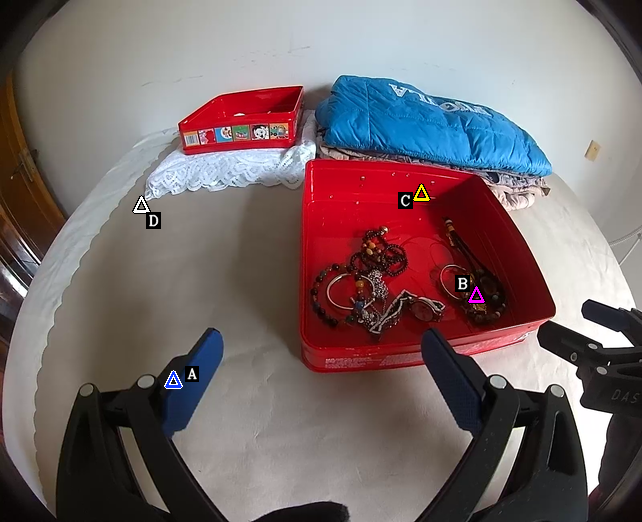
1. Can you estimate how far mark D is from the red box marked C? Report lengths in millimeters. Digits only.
469
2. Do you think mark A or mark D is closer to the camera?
mark A
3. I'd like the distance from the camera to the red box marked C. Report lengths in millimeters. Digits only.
328
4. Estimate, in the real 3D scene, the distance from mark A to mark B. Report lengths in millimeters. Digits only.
290
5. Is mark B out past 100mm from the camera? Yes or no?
yes
